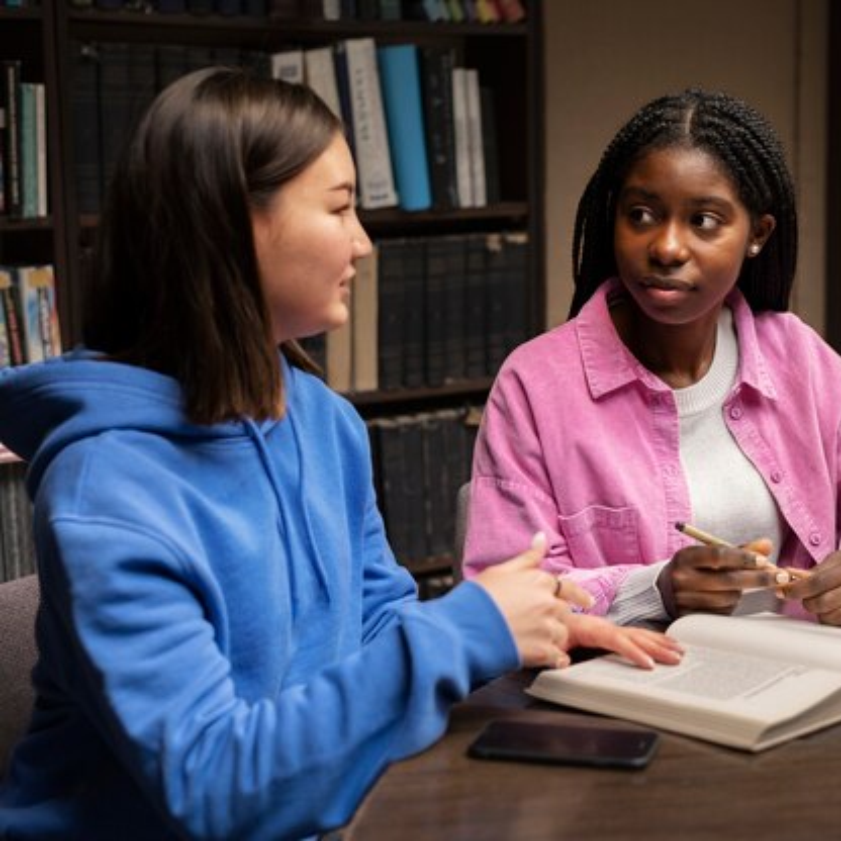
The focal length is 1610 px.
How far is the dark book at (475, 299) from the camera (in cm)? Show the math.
Edge pixels: (475, 236), (475, 379)
Actual size: about 28.9 cm
Size in the image = 379 - 236 = 143 px
Depth = focal length * actual size / size in the image = 1610 * 28.9 / 143 = 325.4 cm
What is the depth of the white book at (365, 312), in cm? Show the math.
Edge pixels: (365, 257), (365, 391)
Actual size: about 26.1 cm
Size in the image = 391 - 257 = 134 px
Depth = focal length * actual size / size in the image = 1610 * 26.1 / 134 = 313.6 cm
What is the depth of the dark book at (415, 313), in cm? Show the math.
Edge pixels: (413, 240), (413, 387)
Actual size: about 29.3 cm
Size in the image = 387 - 240 = 147 px
Depth = focal length * actual size / size in the image = 1610 * 29.3 / 147 = 320.9 cm
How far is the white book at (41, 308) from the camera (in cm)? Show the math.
Edge pixels: (33, 266), (43, 360)
Actual size: about 16.2 cm
Size in the image = sqrt((43 - 33)^2 + (360 - 266)^2) = 95 px
Depth = focal length * actual size / size in the image = 1610 * 16.2 / 95 = 274.5 cm
